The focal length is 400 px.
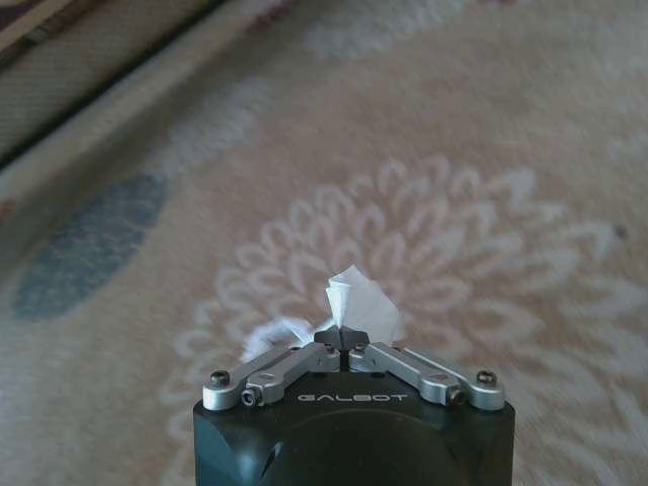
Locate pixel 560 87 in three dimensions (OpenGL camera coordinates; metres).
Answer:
(0.268, 0.177, -0.452)

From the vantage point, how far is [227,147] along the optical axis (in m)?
0.748

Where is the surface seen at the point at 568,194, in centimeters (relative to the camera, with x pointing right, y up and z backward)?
(22.2, 4.4, -36.1)

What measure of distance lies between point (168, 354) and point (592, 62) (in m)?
0.594

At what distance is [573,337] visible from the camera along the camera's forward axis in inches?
11.19

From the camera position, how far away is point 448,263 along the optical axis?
37.0cm

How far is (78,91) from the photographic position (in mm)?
1539

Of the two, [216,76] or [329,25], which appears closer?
[329,25]

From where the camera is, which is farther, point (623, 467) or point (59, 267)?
point (59, 267)

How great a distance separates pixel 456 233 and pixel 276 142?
387mm

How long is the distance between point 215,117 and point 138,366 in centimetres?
58.9

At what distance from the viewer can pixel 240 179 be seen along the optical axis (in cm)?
64.9

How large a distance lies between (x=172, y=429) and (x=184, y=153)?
0.592 meters

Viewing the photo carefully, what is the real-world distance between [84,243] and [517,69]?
0.792 metres

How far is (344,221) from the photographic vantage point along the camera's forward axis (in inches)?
18.52

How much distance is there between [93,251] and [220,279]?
37.3cm

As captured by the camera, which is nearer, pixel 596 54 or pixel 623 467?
pixel 623 467

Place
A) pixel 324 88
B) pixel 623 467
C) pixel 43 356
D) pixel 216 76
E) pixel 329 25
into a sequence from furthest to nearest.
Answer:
pixel 216 76 → pixel 329 25 → pixel 324 88 → pixel 43 356 → pixel 623 467

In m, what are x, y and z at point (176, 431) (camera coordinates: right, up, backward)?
(-0.146, -0.187, -0.387)

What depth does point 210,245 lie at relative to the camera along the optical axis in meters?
0.568

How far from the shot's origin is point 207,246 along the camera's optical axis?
0.570m

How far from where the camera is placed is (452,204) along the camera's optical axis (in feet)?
1.359

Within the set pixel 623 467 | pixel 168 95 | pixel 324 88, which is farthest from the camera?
pixel 168 95
